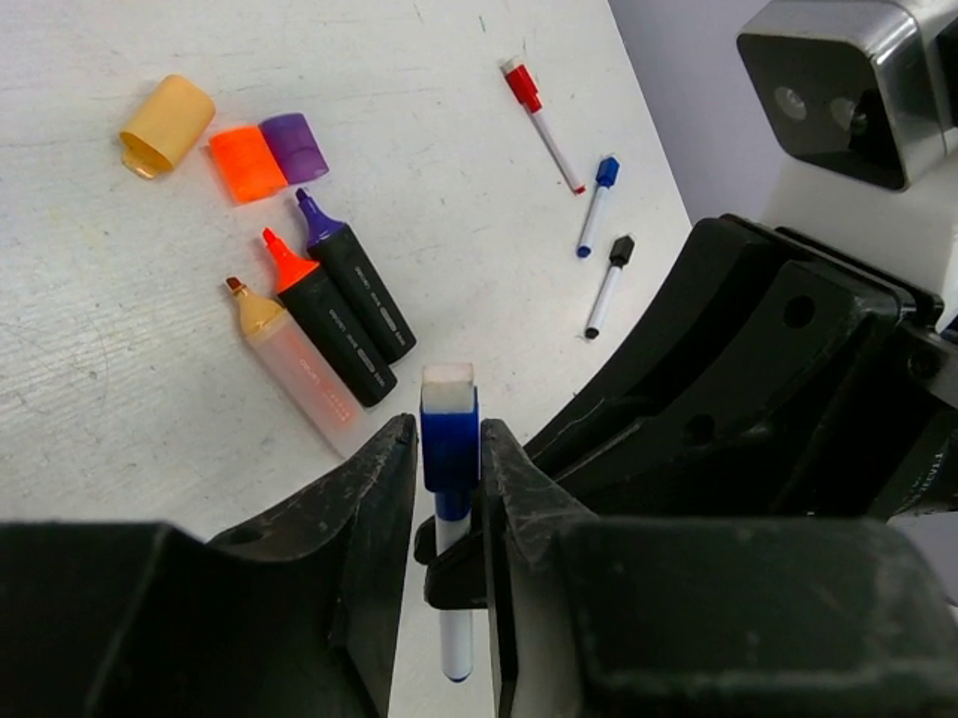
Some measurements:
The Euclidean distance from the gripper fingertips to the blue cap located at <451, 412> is 0.9 inches.
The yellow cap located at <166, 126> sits 7.6 inches from the gripper's fingertips.
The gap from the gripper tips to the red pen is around 14.3 inches.
